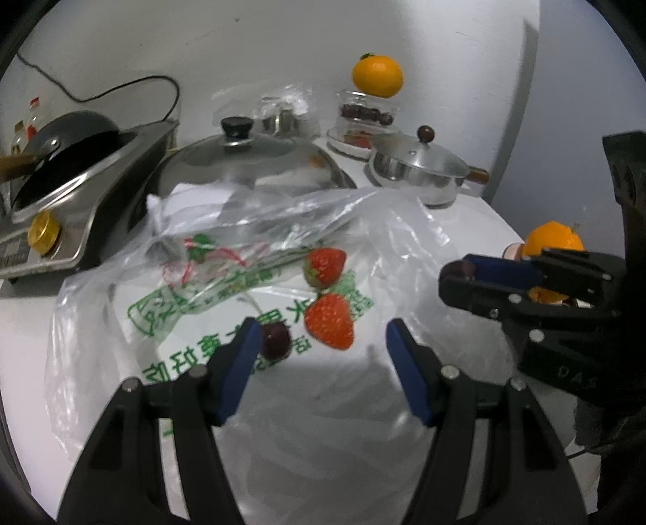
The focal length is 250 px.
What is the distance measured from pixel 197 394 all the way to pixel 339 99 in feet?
1.638

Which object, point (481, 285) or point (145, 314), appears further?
point (145, 314)

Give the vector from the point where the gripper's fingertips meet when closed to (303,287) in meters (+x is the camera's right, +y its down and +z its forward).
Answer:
(-0.015, -0.012, 0.083)

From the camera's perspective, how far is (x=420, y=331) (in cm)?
18.3

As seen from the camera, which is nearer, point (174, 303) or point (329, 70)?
point (174, 303)

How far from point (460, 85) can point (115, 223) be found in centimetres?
83.1

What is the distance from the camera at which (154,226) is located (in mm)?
142

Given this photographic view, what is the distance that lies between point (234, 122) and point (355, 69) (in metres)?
0.272

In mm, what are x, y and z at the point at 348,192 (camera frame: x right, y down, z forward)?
(20, -53, 184)

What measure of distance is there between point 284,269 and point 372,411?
14.0cm

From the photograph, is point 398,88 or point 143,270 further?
point 398,88

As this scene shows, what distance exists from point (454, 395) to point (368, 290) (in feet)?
0.516

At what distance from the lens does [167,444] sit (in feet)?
0.334

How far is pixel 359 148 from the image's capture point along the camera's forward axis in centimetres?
42.6

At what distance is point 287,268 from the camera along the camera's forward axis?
22.0 cm

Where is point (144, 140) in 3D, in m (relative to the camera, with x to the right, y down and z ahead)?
(-0.276, -0.189, 0.278)

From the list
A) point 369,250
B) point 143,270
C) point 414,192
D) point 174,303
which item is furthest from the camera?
point 414,192

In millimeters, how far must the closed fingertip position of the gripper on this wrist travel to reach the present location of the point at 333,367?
53

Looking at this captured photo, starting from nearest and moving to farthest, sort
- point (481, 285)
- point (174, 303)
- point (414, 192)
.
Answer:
point (481, 285)
point (174, 303)
point (414, 192)

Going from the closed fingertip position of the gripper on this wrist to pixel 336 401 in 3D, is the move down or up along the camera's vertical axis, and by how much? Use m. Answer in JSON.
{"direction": "down", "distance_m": 0.058}

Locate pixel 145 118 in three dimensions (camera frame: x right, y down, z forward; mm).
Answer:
(-413, -335, 399)

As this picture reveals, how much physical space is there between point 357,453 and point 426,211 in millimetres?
182

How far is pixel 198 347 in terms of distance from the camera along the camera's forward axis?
0.162 metres

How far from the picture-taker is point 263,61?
0.394m

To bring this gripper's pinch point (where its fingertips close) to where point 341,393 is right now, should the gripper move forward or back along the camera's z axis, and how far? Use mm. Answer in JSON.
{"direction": "forward", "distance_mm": 20}

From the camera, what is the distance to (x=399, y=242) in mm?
186

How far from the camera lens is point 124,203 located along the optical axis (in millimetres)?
248
